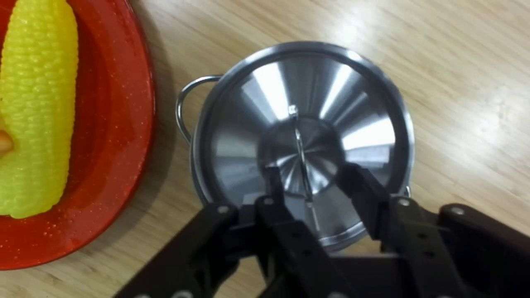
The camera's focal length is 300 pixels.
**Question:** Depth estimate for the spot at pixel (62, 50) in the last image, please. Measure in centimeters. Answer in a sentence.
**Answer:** The camera is separated from the spot at pixel (62, 50) in the last image by 19.5 cm.

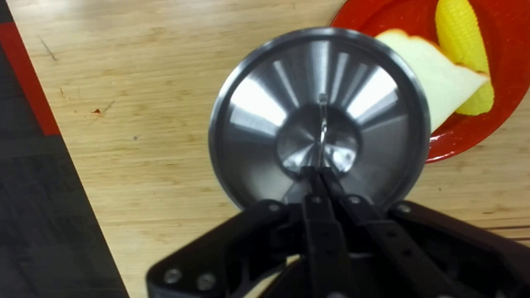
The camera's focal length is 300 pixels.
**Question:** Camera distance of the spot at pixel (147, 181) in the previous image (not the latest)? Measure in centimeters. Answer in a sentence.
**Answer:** The camera is separated from the spot at pixel (147, 181) in the previous image (not the latest) by 23.2 cm.

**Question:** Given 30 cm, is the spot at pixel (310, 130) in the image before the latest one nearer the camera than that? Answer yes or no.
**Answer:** yes

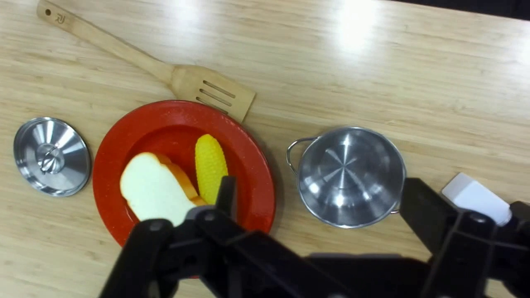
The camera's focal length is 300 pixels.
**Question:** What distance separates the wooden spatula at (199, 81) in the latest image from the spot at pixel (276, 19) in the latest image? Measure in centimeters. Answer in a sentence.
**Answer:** As the crow flies, the wooden spatula at (199, 81) in the latest image to the spot at pixel (276, 19) in the latest image is 12.1 cm.

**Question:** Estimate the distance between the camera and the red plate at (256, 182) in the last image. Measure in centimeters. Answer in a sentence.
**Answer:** The depth of the red plate at (256, 182) in the last image is 40.7 cm.

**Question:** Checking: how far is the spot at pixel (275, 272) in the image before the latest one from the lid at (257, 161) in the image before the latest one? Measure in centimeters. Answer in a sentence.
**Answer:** The distance separating the spot at pixel (275, 272) in the image before the latest one and the lid at (257, 161) in the image before the latest one is roughly 8.2 cm.

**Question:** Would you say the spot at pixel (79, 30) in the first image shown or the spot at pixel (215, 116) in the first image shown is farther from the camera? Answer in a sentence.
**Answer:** For the spot at pixel (79, 30) in the first image shown versus the spot at pixel (215, 116) in the first image shown, the deeper object is the spot at pixel (79, 30) in the first image shown.

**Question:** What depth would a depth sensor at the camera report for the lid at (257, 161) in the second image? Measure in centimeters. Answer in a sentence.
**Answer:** The distance from the camera to the lid at (257, 161) in the second image is 18.9 cm.

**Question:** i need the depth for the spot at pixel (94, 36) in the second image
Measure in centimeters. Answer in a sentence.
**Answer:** The camera's distance to the spot at pixel (94, 36) in the second image comes out to 41.1 cm.

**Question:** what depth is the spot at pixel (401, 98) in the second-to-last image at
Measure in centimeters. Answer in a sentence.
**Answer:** The spot at pixel (401, 98) in the second-to-last image is at a depth of 17.7 cm.

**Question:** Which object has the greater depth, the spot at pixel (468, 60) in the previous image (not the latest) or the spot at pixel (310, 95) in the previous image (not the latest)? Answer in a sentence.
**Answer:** For the spot at pixel (468, 60) in the previous image (not the latest) versus the spot at pixel (310, 95) in the previous image (not the latest), the deeper object is the spot at pixel (468, 60) in the previous image (not the latest).

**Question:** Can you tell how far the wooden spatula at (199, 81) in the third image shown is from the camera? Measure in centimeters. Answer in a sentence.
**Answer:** From where the picture was taken, the wooden spatula at (199, 81) in the third image shown is about 38.4 cm away.

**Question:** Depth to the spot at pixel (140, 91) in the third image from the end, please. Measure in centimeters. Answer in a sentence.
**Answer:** The camera is separated from the spot at pixel (140, 91) in the third image from the end by 20.4 cm.

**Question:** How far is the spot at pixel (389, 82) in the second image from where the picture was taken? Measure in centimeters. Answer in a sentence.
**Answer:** The depth of the spot at pixel (389, 82) in the second image is 17.6 cm.

